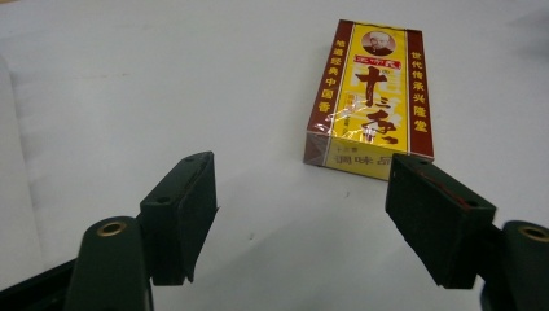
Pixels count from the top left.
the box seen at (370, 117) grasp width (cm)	6
